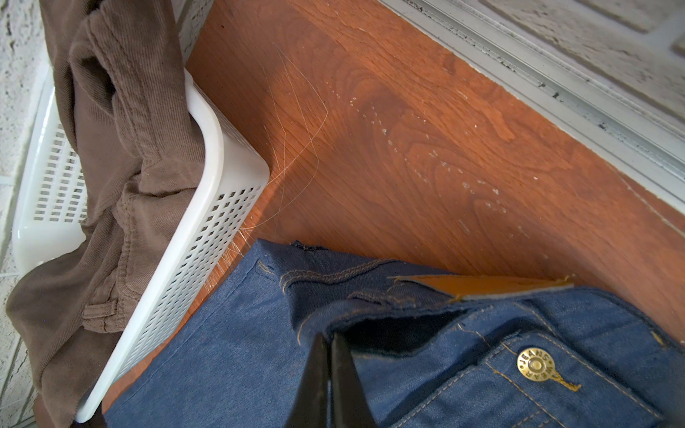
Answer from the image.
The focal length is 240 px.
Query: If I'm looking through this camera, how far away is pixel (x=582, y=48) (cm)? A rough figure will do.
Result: Depth: 16 cm.
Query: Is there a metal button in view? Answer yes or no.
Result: Yes.
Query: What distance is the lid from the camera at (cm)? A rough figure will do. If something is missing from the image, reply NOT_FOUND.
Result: NOT_FOUND
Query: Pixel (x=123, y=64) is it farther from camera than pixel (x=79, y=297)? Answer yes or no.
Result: No.
